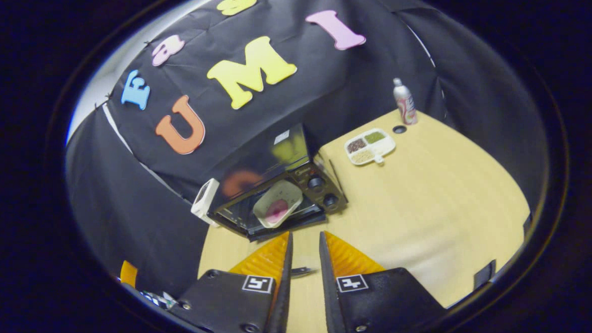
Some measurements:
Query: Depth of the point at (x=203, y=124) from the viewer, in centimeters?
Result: 67 cm
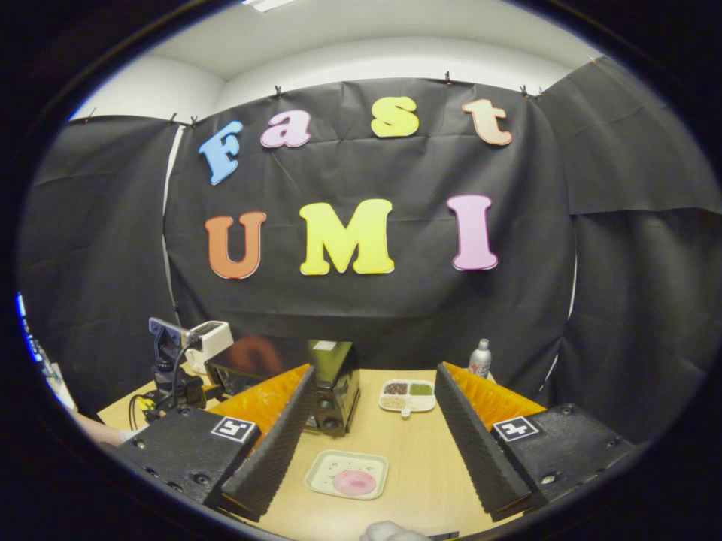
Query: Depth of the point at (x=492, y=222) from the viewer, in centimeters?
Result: 75 cm
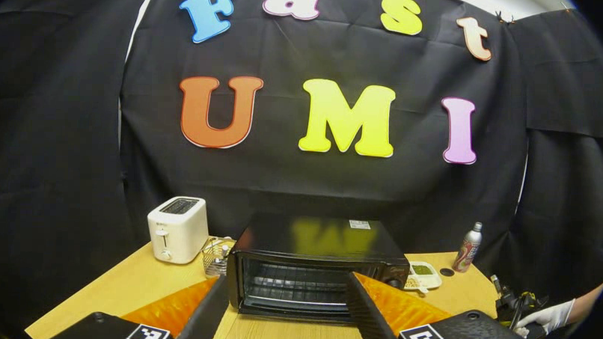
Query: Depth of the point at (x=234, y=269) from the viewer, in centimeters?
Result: 38 cm
